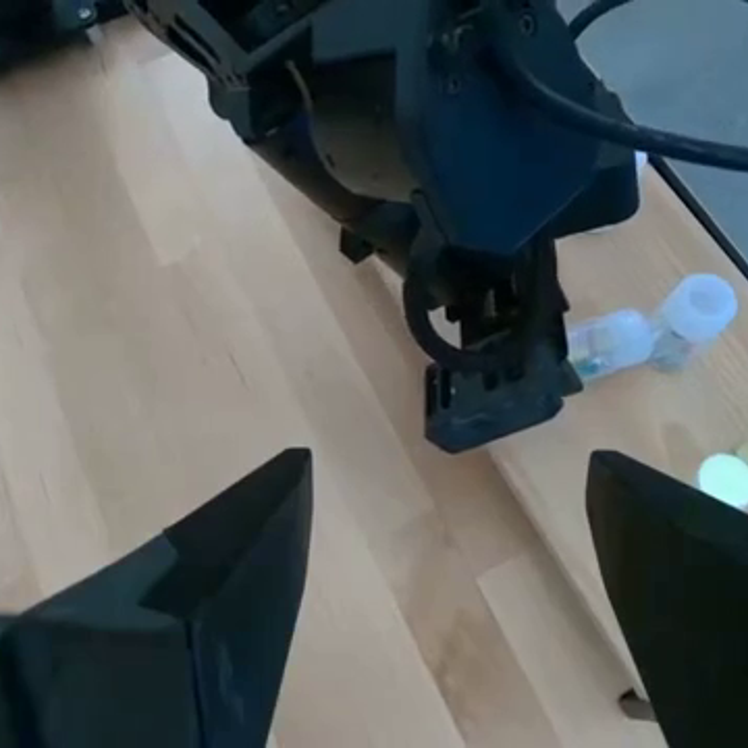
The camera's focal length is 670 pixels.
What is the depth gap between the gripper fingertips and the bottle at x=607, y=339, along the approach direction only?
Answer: Around 0.27 m
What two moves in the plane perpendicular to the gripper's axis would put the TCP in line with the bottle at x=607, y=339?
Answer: Right 0.12 m, down 0.06 m
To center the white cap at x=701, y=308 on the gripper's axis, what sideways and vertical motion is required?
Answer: Right 0.16 m, down 0.04 m
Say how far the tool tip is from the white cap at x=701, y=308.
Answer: Around 0.29 m
